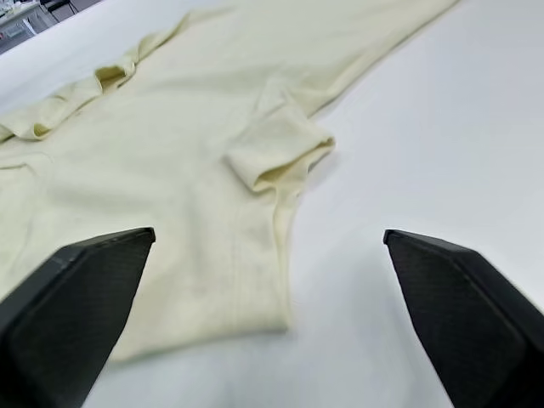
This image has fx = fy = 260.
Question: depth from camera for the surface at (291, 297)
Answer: 11.4 cm, roughly.

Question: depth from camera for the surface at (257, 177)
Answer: 14.9 cm, roughly.

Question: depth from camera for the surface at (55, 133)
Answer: 26.6 cm, roughly.

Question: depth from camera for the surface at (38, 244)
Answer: 17.4 cm, roughly.

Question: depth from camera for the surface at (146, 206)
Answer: 16.9 cm, roughly.

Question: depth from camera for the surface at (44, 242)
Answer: 17.4 cm, roughly.

